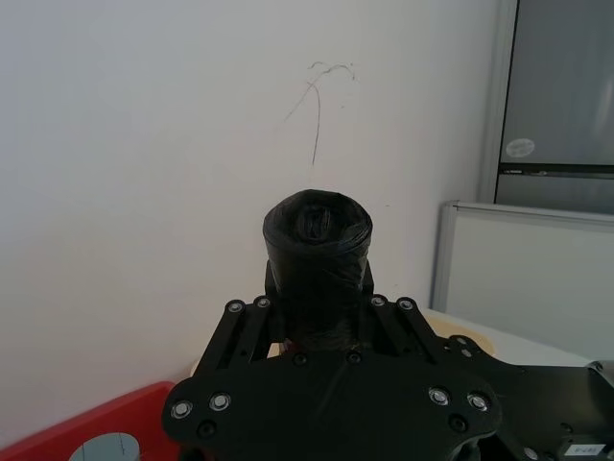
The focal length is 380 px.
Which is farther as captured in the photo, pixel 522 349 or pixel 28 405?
pixel 522 349

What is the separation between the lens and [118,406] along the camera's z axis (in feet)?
1.21

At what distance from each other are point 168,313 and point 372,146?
436 millimetres

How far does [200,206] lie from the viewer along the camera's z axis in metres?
0.42

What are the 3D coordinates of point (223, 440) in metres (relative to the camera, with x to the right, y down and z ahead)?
(-0.022, 0.054, 0.097)

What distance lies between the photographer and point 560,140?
107.1 cm

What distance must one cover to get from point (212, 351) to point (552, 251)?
92.5 centimetres

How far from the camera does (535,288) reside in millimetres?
878

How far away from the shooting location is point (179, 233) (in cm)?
40.7

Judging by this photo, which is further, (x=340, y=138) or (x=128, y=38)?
(x=340, y=138)

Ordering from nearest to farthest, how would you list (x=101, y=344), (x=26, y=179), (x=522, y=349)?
1. (x=26, y=179)
2. (x=101, y=344)
3. (x=522, y=349)

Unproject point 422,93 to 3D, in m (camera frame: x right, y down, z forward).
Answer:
(0.239, -0.284, 0.771)

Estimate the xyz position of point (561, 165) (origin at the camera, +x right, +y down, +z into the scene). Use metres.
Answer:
(0.739, -0.191, 1.081)

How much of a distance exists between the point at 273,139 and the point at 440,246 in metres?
0.67

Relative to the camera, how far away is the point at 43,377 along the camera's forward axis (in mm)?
320

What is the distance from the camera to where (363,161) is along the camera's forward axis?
64.9cm

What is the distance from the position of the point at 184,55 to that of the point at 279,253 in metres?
0.31

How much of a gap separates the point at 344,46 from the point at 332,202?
474 mm

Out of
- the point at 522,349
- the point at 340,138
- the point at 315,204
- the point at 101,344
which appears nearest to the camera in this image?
the point at 315,204

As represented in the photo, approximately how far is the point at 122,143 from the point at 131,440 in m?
0.26

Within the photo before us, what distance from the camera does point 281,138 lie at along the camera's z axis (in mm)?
491

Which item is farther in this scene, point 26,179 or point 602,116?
point 602,116

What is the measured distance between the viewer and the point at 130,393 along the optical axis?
38.6 centimetres
